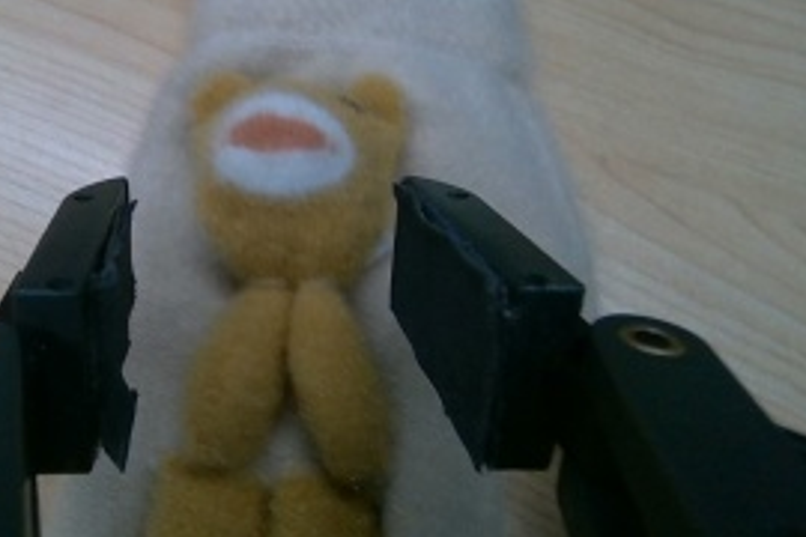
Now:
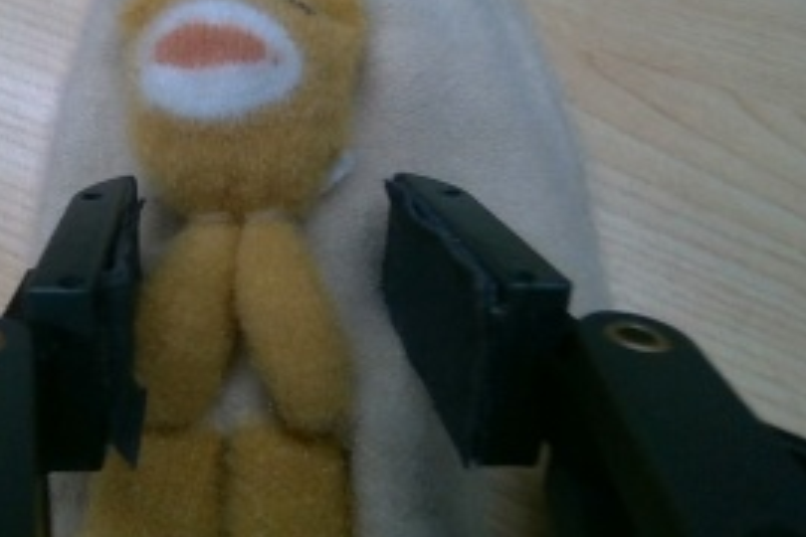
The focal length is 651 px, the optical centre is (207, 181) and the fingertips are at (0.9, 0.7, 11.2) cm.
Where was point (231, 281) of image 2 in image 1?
[285, 339]
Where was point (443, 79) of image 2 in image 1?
[471, 170]
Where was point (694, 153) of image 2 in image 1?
[698, 254]
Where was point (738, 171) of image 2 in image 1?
[740, 273]
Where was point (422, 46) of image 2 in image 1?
[453, 140]
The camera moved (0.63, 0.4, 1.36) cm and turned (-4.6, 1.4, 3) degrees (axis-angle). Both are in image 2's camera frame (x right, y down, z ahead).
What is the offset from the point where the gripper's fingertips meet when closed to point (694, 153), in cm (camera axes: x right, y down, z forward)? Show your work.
Same point in image 1: (698, 254)
Lens distortion: small
Without the rotation = (698, 254) rotated by (4.6, -1.4, -3) degrees = (673, 176)
Disparity in y = 176 - 153 = 23 px
Pixels from centre = 176 - 181 = -5 px
Depth = (focal length * move down - pixels from centre * move ahead) / disparity = (651 * 0.4 - (-5) * 1.36) / 23 = (260.4 - (-6.8)) / 23 = 267.2 / 23 = 11.6 cm
Right of the camera = (x - centre x) * depth / focal length = (694 - 207) * 11.6 / 651 = 8.7 cm
Down from the camera = (y - centre y) * depth / focal length = (153 - 181) * 11.6 / 651 = -0.5 cm
Offset = (right, down, depth) - fingertips = (8.7, -0.5, 11.6) - (0.9, 0.7, 11.2) = (7.8, -1.2, 0.4) cm
Between the fingers? no
